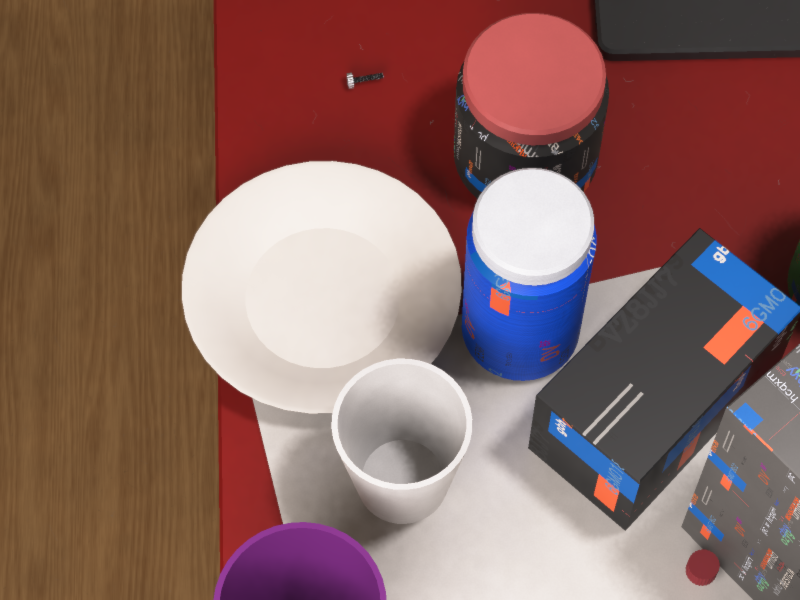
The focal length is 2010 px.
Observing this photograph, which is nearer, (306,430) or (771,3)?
(306,430)

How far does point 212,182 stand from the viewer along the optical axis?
2018 mm

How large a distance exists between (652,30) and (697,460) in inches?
10.66

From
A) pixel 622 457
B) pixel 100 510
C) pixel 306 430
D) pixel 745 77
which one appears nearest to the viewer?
pixel 622 457

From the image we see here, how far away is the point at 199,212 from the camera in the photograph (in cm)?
200.3

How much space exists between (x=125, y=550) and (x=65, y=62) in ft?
1.754

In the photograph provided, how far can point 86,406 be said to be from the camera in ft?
6.284

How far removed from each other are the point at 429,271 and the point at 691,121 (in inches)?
7.45

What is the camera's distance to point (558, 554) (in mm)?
1076

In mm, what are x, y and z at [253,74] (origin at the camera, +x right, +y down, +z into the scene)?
(-88, -135, 1207)

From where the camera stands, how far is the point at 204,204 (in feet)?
6.585

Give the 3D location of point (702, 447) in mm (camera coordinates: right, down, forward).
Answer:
(165, 81, 1100)

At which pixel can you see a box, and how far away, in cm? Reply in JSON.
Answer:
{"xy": [660, 377], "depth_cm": 103.5}

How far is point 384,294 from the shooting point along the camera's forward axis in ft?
3.733

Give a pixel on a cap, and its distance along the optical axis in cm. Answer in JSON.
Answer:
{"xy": [702, 567], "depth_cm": 106.1}

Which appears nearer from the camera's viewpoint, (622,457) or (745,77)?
(622,457)

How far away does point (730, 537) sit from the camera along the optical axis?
1031 mm

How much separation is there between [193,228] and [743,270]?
101.3cm

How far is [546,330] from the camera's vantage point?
105.5 centimetres
